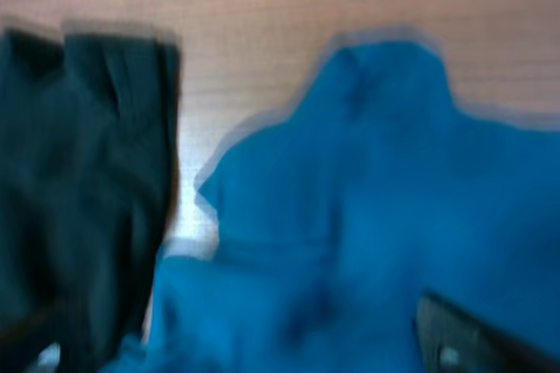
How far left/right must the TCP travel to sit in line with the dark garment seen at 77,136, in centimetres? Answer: For the dark garment seen at 77,136: 10.7 cm left.
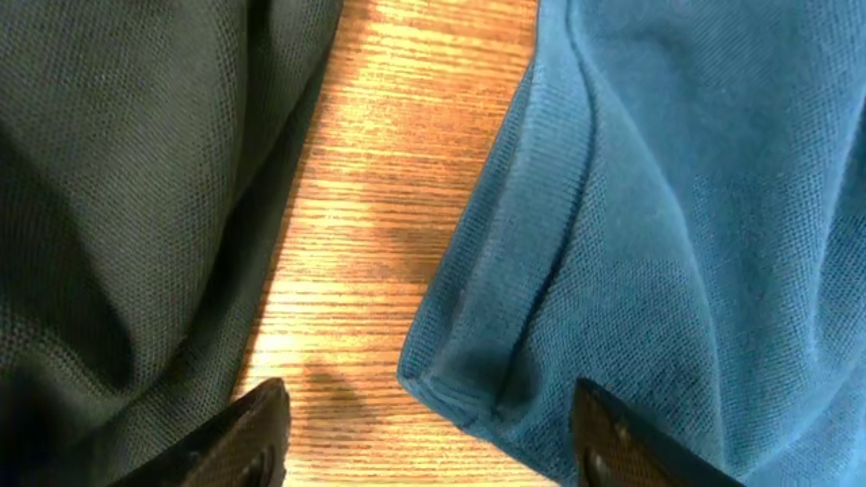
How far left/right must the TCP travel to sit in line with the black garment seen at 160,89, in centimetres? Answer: For the black garment seen at 160,89: 4.8 cm left.
